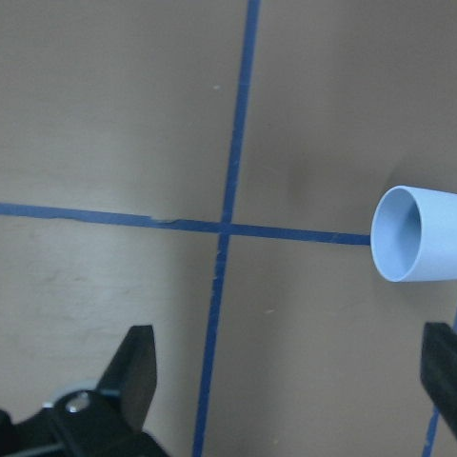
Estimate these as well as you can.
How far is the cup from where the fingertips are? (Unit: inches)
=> 8.3 in.
